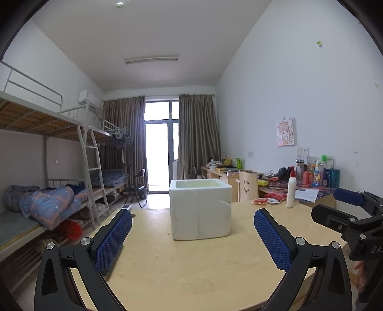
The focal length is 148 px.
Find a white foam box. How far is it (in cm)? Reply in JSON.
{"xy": [201, 208], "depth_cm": 39.9}
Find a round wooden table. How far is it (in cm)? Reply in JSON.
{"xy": [181, 267], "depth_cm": 27.8}
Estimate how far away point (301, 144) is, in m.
1.190
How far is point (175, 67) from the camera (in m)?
2.927
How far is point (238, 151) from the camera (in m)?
2.824
